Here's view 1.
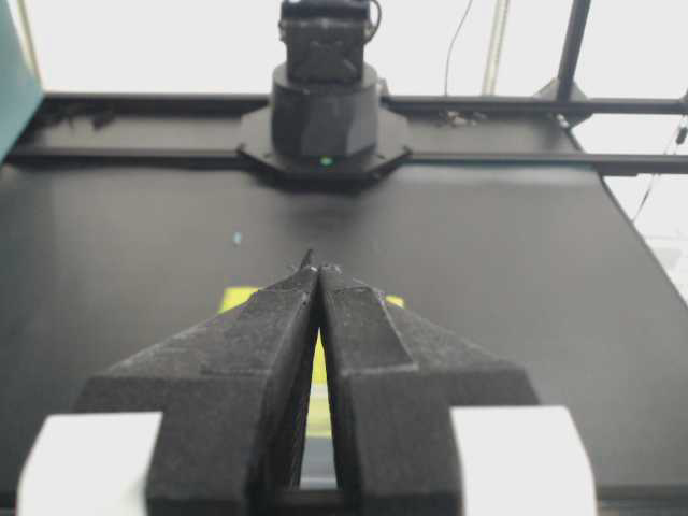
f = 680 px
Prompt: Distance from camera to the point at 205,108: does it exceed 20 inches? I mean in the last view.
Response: Yes

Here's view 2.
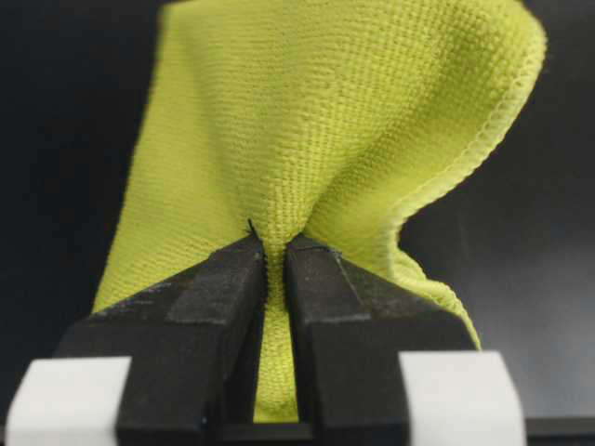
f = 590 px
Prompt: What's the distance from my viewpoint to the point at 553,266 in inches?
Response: 9.7 inches

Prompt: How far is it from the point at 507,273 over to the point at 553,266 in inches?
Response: 0.8 inches

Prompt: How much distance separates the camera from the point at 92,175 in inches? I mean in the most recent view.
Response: 9.6 inches

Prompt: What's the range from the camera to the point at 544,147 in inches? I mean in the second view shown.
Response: 9.4 inches

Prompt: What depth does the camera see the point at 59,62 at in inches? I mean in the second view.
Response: 9.3 inches

